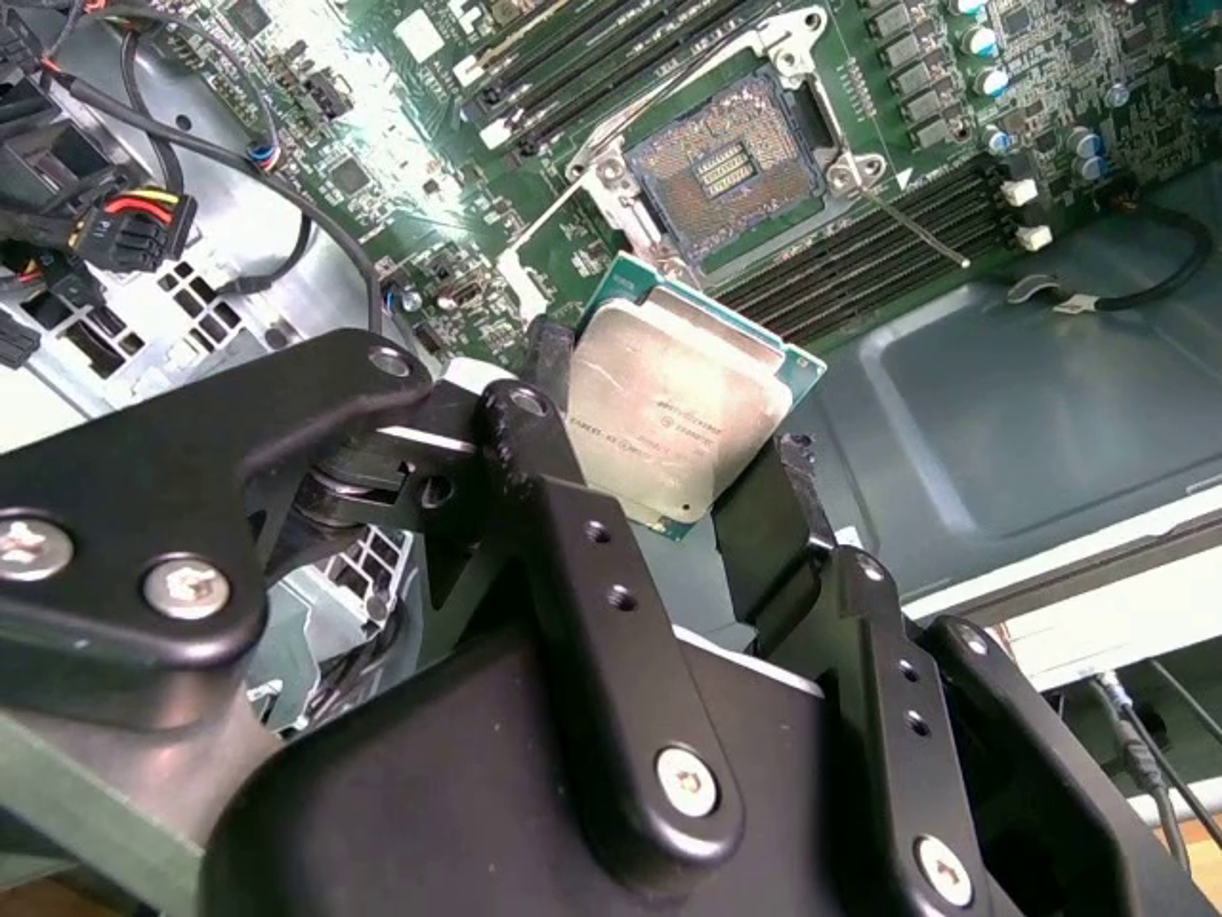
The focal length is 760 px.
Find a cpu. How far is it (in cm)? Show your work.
Location: (678, 430)
Opposite edges: (571, 353), (755, 455)
Size in pixels = sqrt((755 - 571)**2 + (455 - 353)**2) = 210 px
Real size ~ 4.2 cm
Depth = focal length * real size / size in pixels = 760 * 4.2 / 210 = 15.2 cm
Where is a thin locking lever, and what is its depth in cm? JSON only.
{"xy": [917, 228], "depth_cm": 29.0}
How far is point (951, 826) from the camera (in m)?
0.074
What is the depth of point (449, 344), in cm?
32.6
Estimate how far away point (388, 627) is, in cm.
34.7
